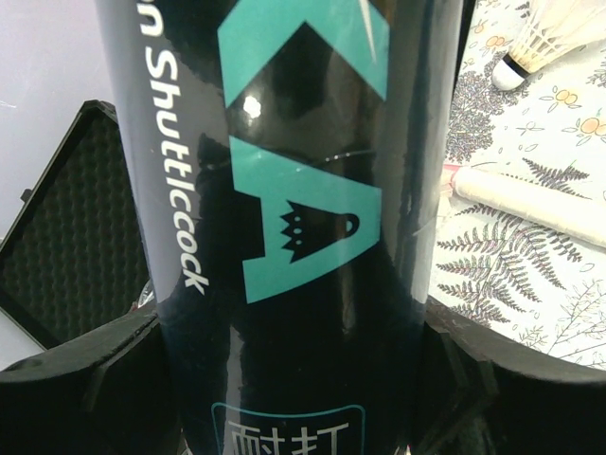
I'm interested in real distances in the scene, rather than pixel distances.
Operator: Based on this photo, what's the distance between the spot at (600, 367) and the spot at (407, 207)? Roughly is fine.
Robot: 27 cm
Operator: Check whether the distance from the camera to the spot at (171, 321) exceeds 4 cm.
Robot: Yes
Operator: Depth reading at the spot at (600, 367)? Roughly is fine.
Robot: 25 cm
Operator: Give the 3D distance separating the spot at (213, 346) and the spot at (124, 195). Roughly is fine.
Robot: 51 cm
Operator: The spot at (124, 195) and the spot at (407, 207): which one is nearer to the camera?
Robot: The spot at (407, 207)
